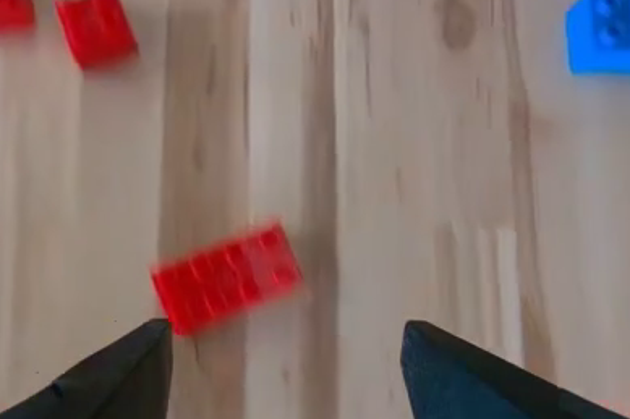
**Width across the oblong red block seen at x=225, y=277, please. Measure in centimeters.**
approx. 3.3 cm

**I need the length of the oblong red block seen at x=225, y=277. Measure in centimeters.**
approx. 6.5 cm

